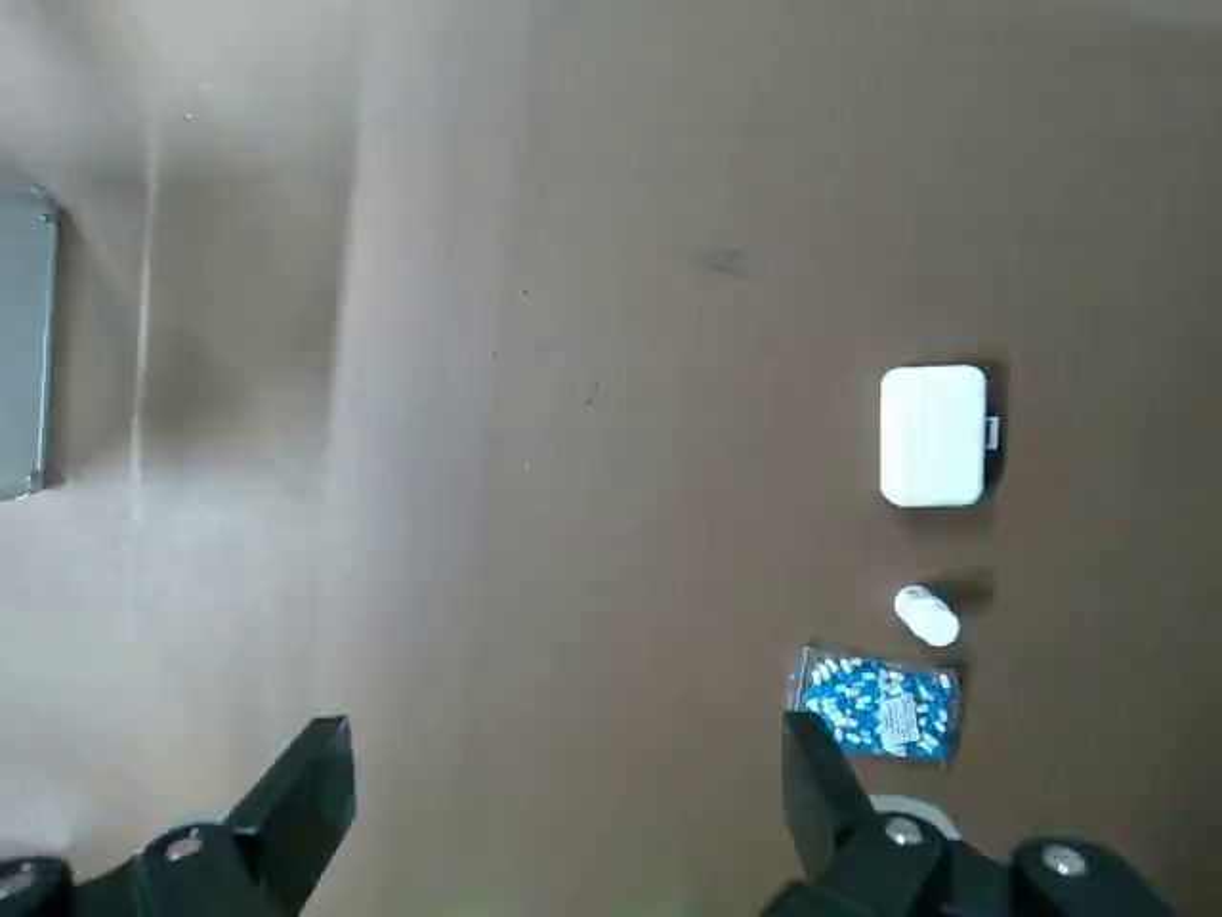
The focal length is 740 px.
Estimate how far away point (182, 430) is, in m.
0.617
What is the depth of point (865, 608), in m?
0.619
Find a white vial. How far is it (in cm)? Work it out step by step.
Pixel: (927, 616)
Opposite edges: (901, 590), (952, 641)
Size in pixels = sqrt((952 - 901)**2 + (641 - 590)**2) = 72 px
True size ~ 5.9 cm
Depth = focal length * true size / size in pixels = 740 * 5.9 / 72 = 60.6 cm
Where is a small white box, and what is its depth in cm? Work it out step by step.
Pixel: (930, 405)
Opposite edges: (935, 367), (935, 505)
Size in pixels = 505 - 367 = 138 px
True size ~ 10.6 cm
Depth = focal length * true size / size in pixels = 740 * 10.6 / 138 = 56.8 cm
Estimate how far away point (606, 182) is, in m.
0.578
